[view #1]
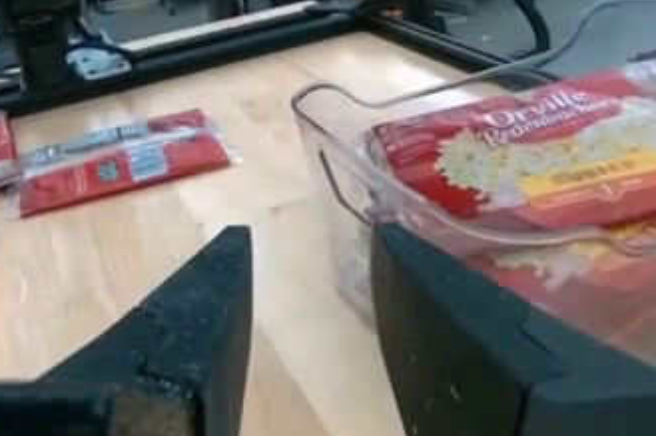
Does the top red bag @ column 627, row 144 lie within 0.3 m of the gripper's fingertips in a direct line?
Yes.
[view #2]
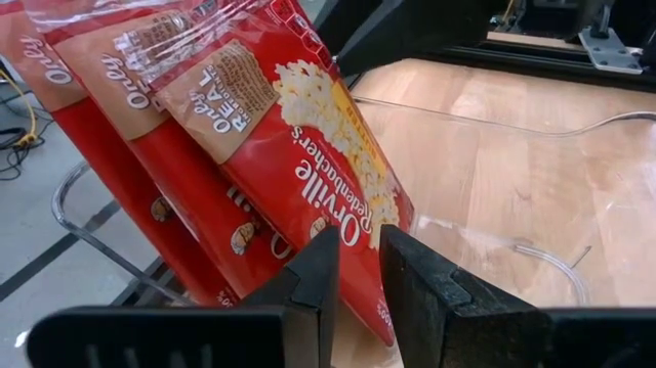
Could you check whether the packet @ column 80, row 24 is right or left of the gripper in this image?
left
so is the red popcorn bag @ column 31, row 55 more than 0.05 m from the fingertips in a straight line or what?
Yes.
